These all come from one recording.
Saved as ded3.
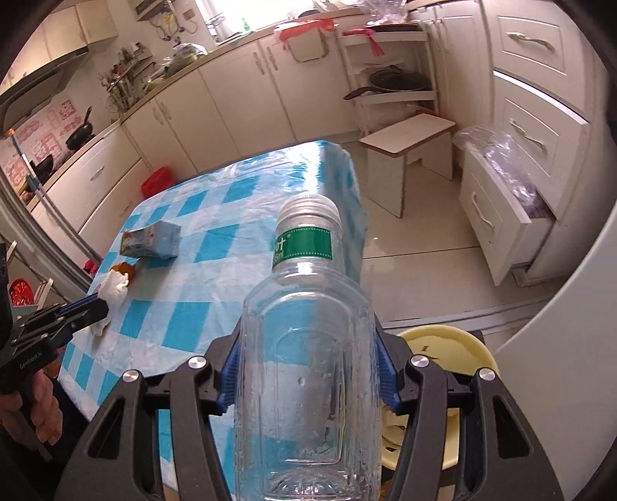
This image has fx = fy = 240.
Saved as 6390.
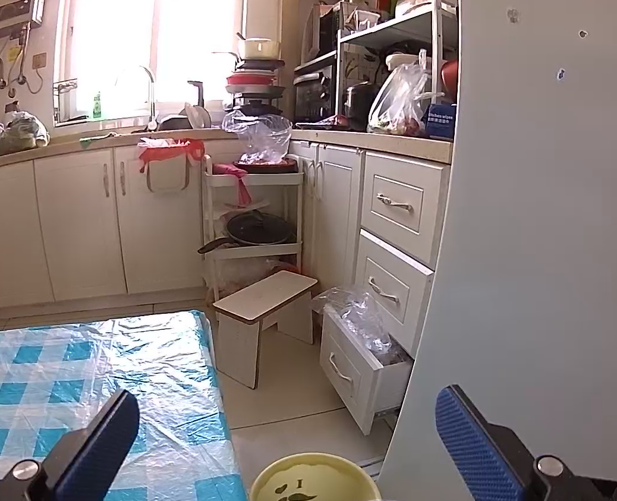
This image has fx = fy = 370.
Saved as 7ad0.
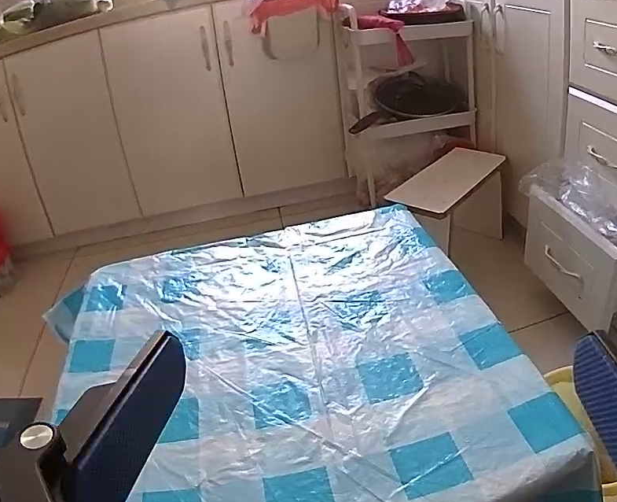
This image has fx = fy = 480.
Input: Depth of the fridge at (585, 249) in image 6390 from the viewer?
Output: The image puts the fridge at (585, 249) in image 6390 at a depth of 28.3 cm.
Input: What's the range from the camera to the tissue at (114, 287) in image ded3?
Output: The z-distance from the camera to the tissue at (114, 287) in image ded3 is 15.4 cm.
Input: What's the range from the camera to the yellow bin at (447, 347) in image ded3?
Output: The yellow bin at (447, 347) in image ded3 appears at a camera distance of 32.1 cm.
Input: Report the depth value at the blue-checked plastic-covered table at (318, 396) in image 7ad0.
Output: Looking through the camera, the blue-checked plastic-covered table at (318, 396) in image 7ad0 is about 46.0 cm away.
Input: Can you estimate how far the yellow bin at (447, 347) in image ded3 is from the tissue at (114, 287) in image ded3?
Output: The distance separating the tissue at (114, 287) in image ded3 and the yellow bin at (447, 347) in image ded3 is roughly 44.8 cm.
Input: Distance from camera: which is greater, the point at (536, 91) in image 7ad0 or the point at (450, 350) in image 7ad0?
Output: Of the two, the point at (536, 91) in image 7ad0 and the point at (450, 350) in image 7ad0, the farther is the point at (536, 91) in image 7ad0.
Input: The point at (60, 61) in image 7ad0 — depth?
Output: The point at (60, 61) in image 7ad0 lies at roughly 132.2 cm from the camera.
